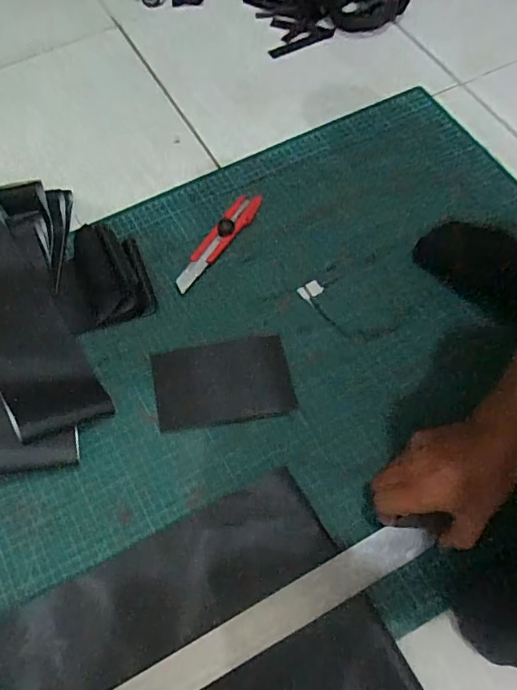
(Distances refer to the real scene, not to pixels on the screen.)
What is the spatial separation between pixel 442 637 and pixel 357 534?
11.8 centimetres

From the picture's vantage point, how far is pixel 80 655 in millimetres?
388

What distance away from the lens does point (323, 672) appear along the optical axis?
16.26 inches

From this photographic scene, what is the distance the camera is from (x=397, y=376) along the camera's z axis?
0.548m

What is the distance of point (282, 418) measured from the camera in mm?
521

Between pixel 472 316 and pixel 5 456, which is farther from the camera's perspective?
pixel 472 316

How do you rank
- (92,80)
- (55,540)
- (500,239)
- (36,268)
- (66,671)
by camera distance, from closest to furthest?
(66,671) < (55,540) < (36,268) < (500,239) < (92,80)

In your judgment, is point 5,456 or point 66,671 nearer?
point 66,671

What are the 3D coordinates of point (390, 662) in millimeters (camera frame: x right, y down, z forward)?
(122, 305, 419)

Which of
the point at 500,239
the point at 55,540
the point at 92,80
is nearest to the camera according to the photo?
the point at 55,540

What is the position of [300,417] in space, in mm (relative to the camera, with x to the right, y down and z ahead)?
(42, 89, 522)

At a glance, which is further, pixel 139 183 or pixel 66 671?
pixel 139 183

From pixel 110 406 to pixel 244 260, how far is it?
251 millimetres

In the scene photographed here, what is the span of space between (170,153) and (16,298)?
30.3 centimetres

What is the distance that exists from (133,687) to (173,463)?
21.3 centimetres

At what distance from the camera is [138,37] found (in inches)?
31.66

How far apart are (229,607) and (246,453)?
15.7 centimetres

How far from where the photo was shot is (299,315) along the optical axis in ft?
1.913

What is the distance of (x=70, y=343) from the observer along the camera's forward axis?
0.537 metres

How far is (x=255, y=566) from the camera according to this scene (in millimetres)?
442

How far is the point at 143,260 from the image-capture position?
1.909ft

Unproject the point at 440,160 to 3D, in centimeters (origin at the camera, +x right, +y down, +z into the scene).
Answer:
(24.4, -24.6, 72.0)

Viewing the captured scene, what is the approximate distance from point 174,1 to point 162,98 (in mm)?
217
